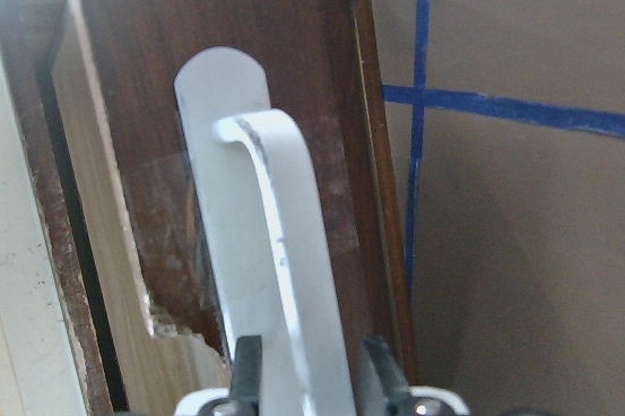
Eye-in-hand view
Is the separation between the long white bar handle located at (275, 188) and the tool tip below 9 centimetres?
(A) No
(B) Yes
B
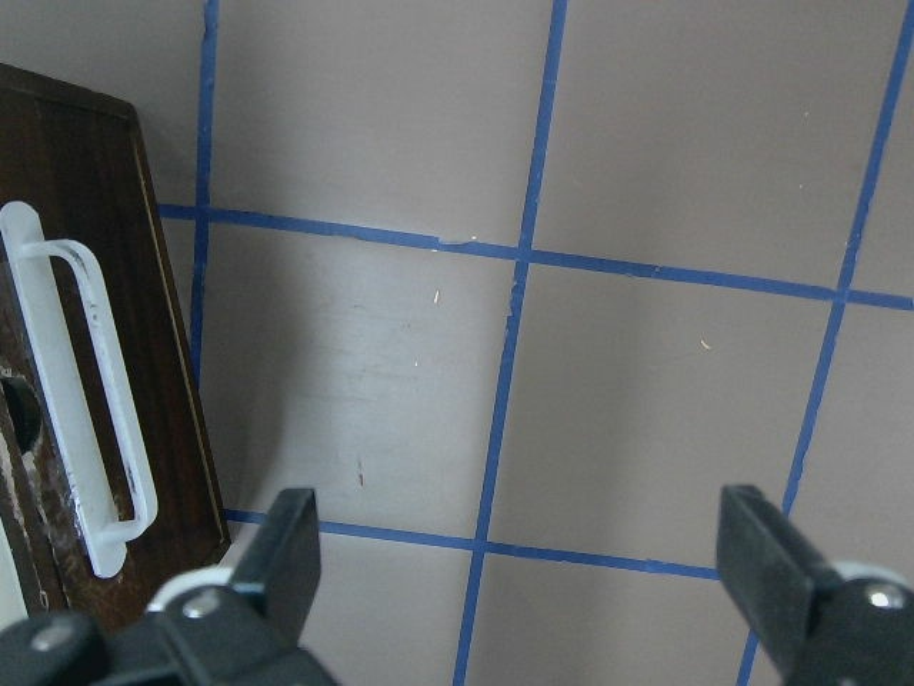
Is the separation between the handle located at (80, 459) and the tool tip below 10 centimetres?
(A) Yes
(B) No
B
